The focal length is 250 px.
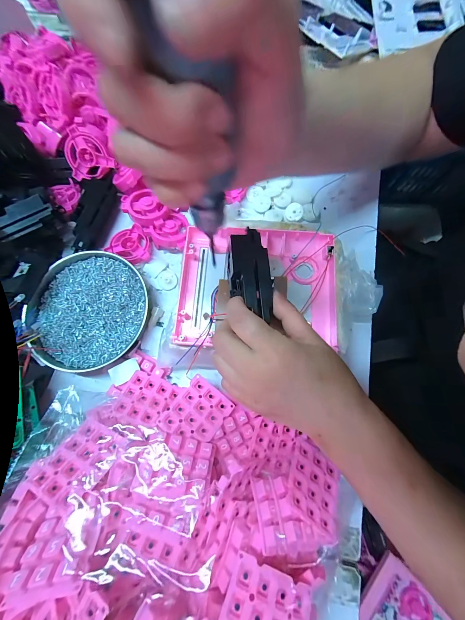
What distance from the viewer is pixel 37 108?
32.4 centimetres

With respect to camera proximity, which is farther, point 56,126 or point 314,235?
point 56,126

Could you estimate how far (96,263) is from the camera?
11.74 inches

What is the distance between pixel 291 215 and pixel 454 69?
17.6cm

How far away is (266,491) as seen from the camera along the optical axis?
0.21 metres

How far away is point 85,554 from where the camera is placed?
164mm

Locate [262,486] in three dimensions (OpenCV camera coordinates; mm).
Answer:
(26, 150, 212)

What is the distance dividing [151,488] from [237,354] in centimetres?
11.9

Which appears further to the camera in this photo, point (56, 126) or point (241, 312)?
point (56, 126)

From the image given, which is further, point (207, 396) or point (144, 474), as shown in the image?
point (207, 396)

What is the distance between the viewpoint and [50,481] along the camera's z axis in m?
0.19

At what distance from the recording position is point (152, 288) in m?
0.31

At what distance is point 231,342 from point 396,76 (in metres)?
0.25

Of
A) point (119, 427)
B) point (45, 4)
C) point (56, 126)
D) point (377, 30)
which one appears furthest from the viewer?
point (45, 4)

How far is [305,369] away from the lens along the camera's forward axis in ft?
0.59

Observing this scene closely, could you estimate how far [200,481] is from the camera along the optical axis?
0.650 feet

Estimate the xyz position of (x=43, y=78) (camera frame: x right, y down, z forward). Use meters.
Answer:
(-0.226, -0.276, 0.299)

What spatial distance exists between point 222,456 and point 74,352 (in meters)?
0.19

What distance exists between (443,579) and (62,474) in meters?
0.28

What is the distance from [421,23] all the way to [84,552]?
69.3cm

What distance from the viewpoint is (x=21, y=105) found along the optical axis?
0.32 meters

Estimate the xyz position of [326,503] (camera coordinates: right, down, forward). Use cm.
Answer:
(8.0, 16.4, 21.3)

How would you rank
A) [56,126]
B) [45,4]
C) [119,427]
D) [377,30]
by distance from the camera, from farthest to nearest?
[45,4], [377,30], [56,126], [119,427]
